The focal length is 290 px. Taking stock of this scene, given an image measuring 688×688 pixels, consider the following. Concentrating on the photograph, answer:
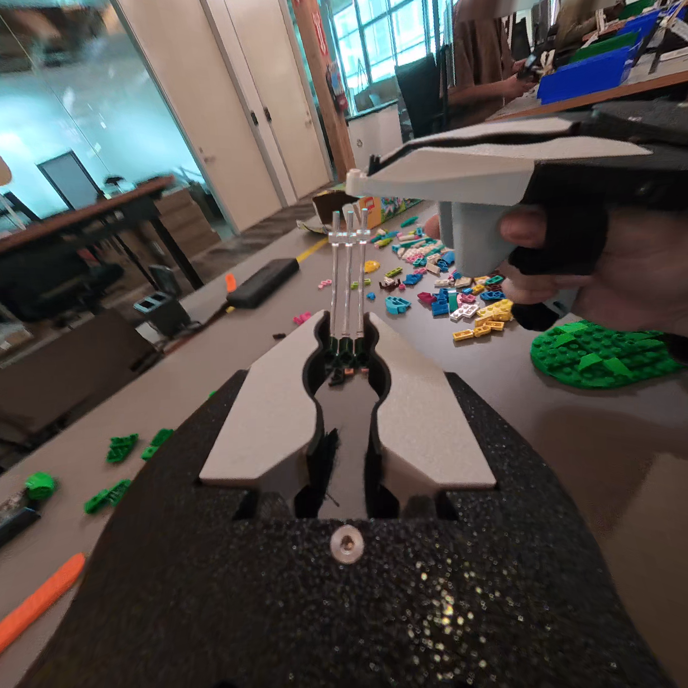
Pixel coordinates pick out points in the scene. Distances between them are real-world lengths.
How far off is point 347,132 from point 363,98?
201.2 cm

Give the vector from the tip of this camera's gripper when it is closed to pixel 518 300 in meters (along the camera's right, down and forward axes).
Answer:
(0.109, -0.012, 0.028)

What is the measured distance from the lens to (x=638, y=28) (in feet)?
5.885

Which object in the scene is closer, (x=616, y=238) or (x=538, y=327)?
(x=616, y=238)

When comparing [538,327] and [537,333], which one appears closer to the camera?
[538,327]

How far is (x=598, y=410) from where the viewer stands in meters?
0.182

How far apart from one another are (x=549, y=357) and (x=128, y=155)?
419.1 cm

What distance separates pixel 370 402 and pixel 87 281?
2.167 metres

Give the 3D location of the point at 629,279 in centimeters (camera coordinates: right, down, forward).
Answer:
(13.7, -3.1, 13.8)

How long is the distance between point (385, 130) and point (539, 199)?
478.1cm

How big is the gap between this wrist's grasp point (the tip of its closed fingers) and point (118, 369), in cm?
41.7

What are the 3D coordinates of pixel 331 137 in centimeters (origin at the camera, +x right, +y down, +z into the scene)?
(-13.7, -236.0, 329.7)

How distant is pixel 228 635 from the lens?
0.040 m

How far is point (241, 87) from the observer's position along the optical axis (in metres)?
3.596

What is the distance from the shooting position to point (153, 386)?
35.6 cm

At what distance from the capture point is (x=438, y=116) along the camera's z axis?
170.7 centimetres

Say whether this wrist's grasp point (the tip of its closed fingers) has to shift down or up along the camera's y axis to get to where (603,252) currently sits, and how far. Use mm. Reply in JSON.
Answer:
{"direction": "up", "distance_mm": 28}

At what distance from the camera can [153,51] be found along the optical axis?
296.1 centimetres

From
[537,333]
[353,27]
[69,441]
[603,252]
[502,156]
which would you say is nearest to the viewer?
[502,156]

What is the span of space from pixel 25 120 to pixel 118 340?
11.956ft

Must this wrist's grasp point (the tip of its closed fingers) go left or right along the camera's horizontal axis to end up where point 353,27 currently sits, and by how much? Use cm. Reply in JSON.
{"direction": "right", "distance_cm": 14.8}

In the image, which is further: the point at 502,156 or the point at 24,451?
the point at 24,451

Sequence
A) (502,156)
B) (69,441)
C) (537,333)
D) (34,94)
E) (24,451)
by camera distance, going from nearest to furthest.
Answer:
1. (502,156)
2. (537,333)
3. (69,441)
4. (24,451)
5. (34,94)

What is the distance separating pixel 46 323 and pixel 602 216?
415.9 cm

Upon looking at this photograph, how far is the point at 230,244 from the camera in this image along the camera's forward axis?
12.124 ft

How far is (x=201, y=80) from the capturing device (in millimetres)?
3320

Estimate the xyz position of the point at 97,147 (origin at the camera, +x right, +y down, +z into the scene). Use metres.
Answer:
(-2.417, -1.925, 2.828)
